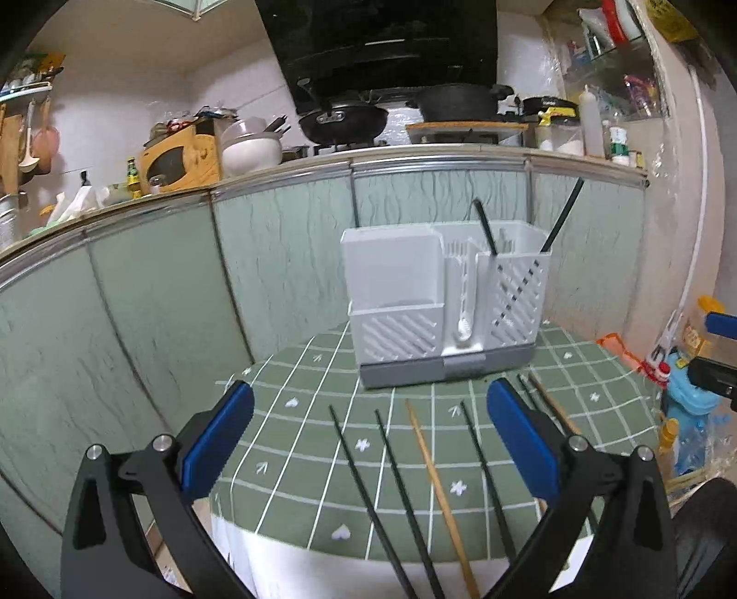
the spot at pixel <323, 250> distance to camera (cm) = 75.6
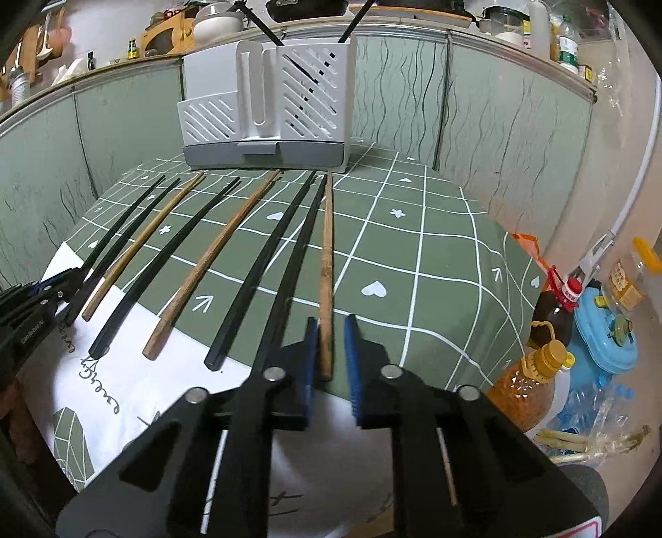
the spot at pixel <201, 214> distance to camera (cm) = 21.9
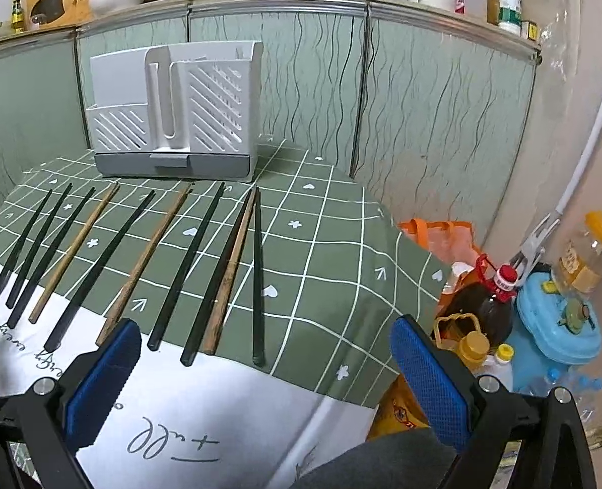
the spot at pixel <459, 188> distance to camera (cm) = 73.2
